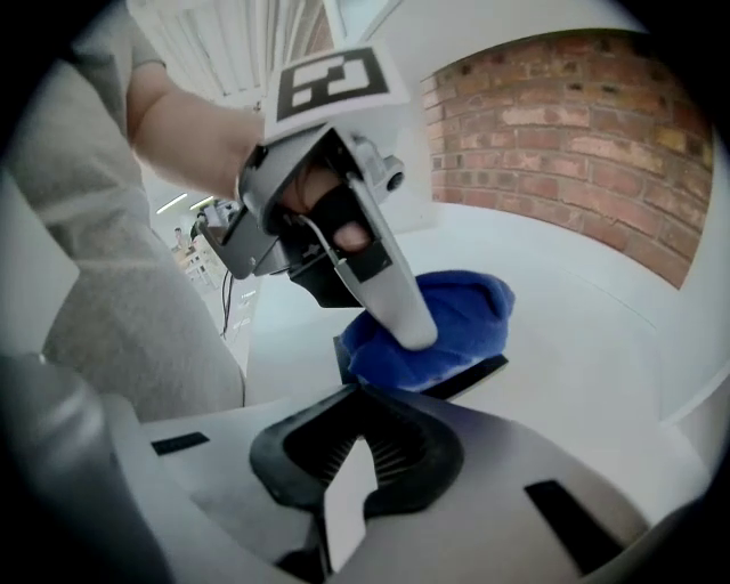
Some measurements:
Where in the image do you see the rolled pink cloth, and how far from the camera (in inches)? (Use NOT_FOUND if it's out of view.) NOT_FOUND
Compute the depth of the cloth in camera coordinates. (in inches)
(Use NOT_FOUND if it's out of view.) It's about 4.0 in away.
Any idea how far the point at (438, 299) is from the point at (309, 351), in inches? About 6.7 in, straight-line.
